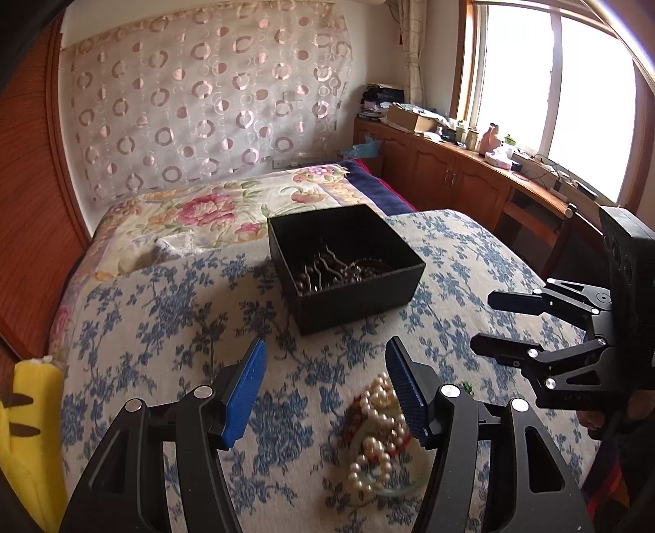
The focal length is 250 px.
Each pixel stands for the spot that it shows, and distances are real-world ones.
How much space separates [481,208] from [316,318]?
1388mm

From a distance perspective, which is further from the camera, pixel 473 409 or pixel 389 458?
pixel 389 458

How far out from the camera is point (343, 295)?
0.212 metres

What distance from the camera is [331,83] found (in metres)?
1.618

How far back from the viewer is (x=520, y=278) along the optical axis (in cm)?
31.7

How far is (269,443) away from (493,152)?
1620mm

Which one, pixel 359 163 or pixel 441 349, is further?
pixel 359 163

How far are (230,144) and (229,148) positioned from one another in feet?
0.124

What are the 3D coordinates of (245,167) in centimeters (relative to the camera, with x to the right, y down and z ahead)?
(-67.8, -92.2, 185.9)

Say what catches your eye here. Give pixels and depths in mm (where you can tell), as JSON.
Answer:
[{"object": "black open box", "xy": [347, 263]}, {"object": "flowered bed", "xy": [213, 209], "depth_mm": 995}]

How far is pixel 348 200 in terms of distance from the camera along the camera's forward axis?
1095 millimetres

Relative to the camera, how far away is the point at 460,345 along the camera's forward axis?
231mm

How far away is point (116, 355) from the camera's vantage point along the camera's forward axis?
189 millimetres

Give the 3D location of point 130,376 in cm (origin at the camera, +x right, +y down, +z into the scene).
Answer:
(-19.2, 9.5, 17.7)

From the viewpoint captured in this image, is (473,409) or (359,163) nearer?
(473,409)

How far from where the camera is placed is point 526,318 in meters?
0.256

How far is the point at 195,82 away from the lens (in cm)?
121.2

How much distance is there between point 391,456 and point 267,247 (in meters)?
0.282
